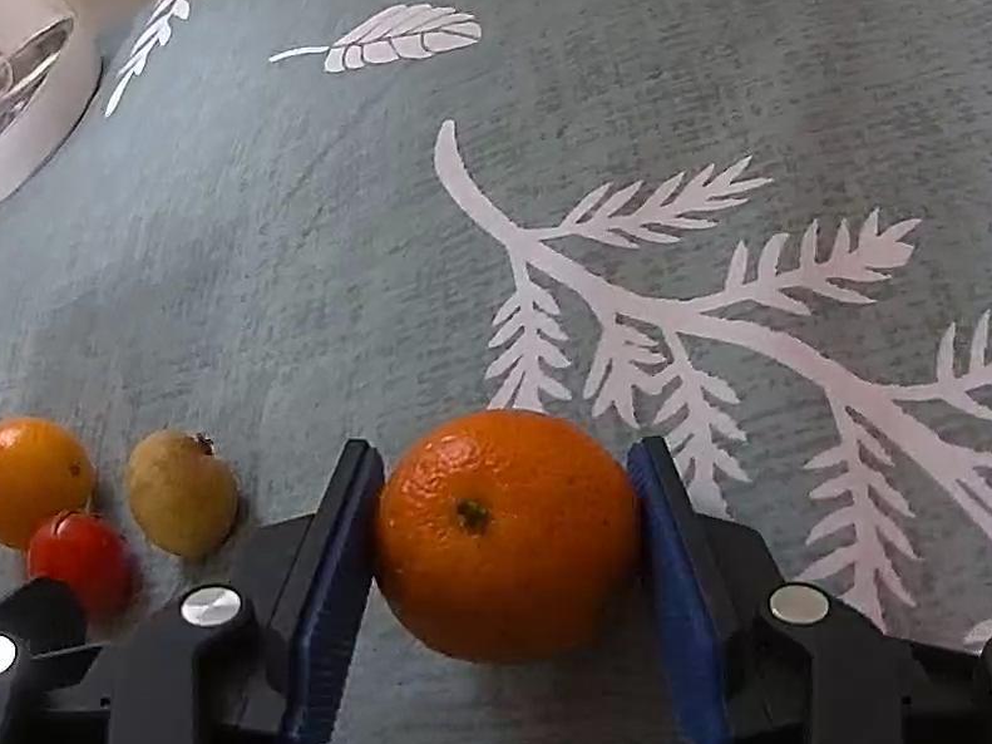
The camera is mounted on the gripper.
To separate the orange at (508,518) from the red tomato at (75,546) by inserting the gripper between them, on which side of the orange at (508,518) does it enter in the image, right or left? -> left
Which direction, left or right in the image, do you nudge the red tomato at (75,546) to move it farther from the orange at (508,518)? -> left
Suppose a leash fixed at the camera lets a toy go as far as the red tomato at (75,546) at most. Could the toy get to the orange at (508,518)? -> yes
If the orange at (508,518) were perfectly sharp in this shot, would any blur on the red tomato at (75,546) come from it being behind the focus or in front of the focus? -> behind the focus
